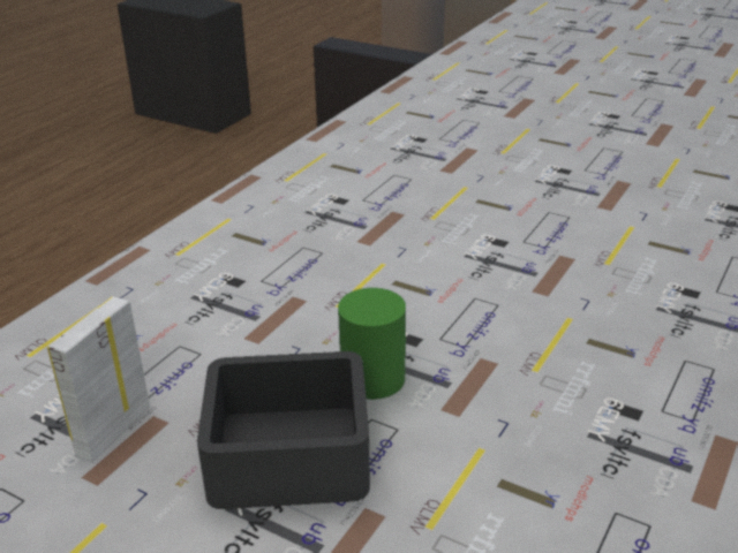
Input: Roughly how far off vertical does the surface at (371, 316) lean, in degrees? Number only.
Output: 90
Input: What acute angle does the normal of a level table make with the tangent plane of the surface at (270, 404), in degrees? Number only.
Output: 0
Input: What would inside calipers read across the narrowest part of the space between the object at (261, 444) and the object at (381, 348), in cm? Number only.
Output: 1
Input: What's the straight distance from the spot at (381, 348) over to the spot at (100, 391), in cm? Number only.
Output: 19
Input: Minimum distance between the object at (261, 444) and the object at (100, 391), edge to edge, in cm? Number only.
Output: 5
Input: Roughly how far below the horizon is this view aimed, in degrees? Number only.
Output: 32
